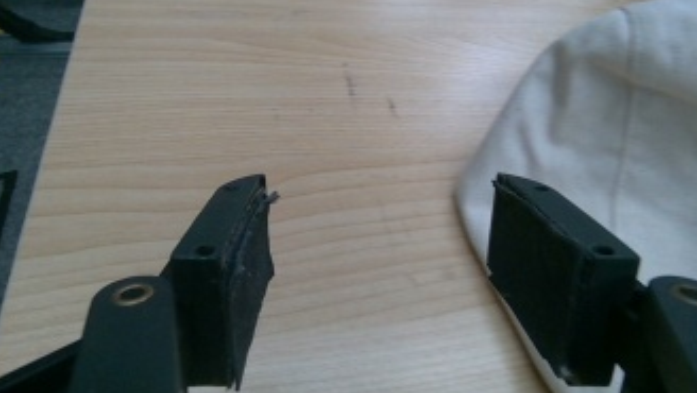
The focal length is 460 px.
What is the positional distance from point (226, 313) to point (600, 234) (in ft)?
0.205

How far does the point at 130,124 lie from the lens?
0.217m

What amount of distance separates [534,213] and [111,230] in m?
0.161

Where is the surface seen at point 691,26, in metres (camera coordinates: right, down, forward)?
(0.121, -0.060, 0.165)

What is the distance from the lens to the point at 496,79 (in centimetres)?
28.2

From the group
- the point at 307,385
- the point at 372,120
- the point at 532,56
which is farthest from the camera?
the point at 532,56

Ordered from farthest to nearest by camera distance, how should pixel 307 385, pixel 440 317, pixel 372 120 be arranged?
1. pixel 372 120
2. pixel 440 317
3. pixel 307 385

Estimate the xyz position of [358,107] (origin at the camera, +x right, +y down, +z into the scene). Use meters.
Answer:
(0.005, -0.048, 0.248)

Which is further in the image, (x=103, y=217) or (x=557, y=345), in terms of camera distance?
(x=103, y=217)

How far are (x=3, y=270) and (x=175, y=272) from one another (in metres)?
0.896

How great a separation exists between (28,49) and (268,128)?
116.9 centimetres

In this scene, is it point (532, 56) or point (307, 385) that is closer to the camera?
point (307, 385)

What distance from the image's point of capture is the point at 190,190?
200 millimetres

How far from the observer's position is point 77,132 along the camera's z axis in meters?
0.209

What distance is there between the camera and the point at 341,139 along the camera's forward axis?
232 mm

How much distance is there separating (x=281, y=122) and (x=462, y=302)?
12.2 cm

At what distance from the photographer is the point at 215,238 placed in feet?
0.248

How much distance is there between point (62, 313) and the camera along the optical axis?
0.524 ft

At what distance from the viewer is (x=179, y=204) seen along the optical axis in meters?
0.194

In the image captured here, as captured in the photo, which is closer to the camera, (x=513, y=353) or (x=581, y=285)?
(x=581, y=285)

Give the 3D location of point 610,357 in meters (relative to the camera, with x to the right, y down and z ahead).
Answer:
(0.043, 0.026, 0.077)

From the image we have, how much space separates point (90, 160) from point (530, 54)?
0.269 m

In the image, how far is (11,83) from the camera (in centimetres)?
100.1
